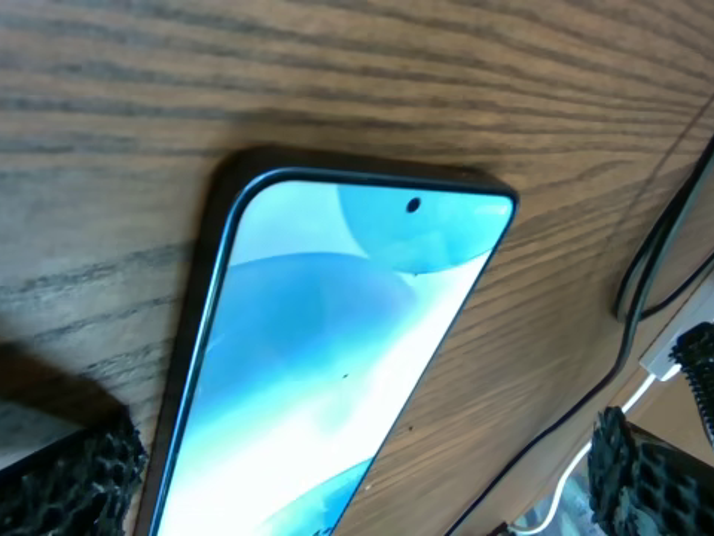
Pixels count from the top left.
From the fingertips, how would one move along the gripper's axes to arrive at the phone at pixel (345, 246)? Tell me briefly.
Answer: The phone at pixel (345, 246) is 0.3 cm left, 3.6 cm up and 1.3 cm forward.
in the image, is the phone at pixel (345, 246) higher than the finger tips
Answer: Yes.
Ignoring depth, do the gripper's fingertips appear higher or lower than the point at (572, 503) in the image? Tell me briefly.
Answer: In the image, the gripper's fingertips appear higher than the point at (572, 503).
